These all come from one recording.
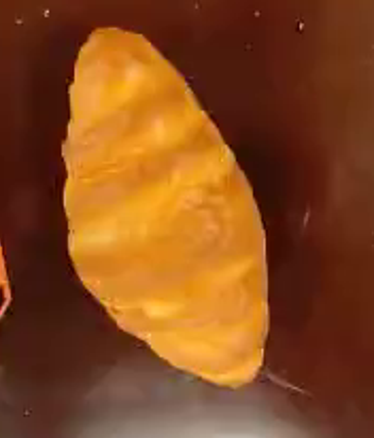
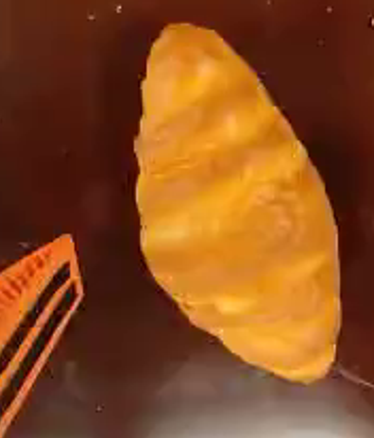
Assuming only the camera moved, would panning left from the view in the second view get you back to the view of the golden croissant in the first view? no
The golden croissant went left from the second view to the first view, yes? yes
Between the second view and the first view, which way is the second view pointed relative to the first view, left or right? left
